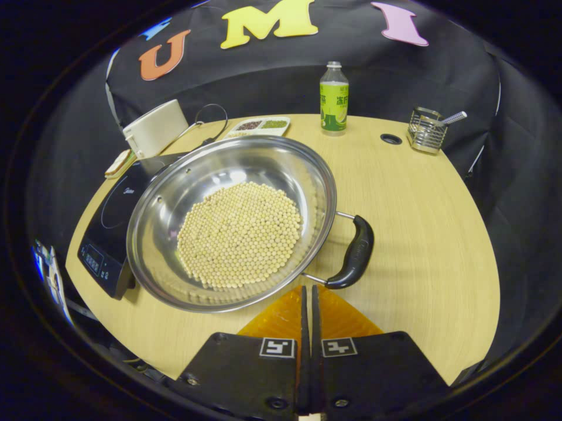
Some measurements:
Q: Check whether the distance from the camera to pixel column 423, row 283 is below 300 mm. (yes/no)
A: Yes.
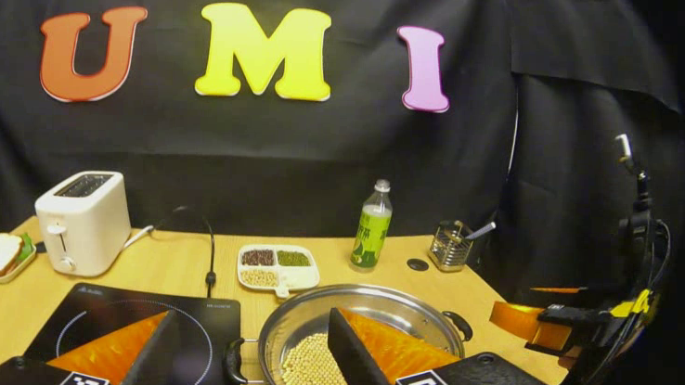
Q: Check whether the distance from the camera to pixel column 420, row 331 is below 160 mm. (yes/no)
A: No.
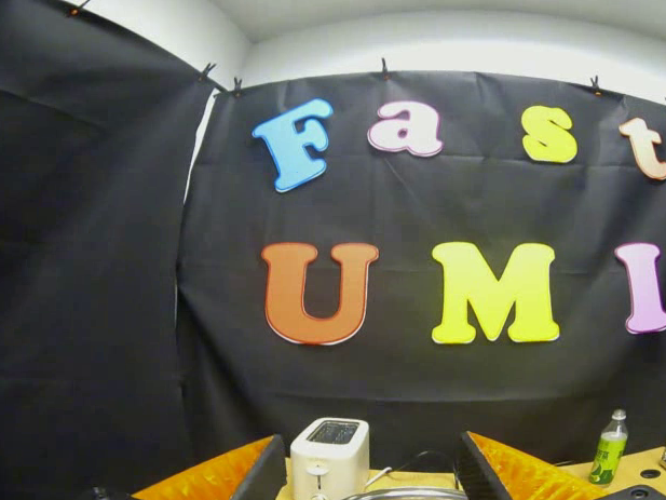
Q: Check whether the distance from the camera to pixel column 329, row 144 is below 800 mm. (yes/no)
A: No.
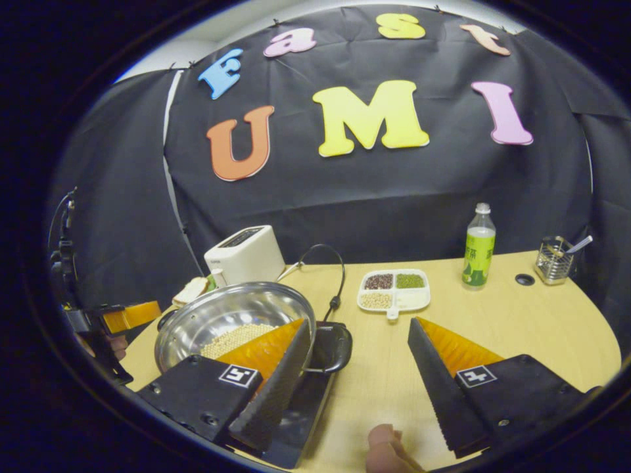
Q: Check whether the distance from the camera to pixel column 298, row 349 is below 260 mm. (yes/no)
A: Yes.
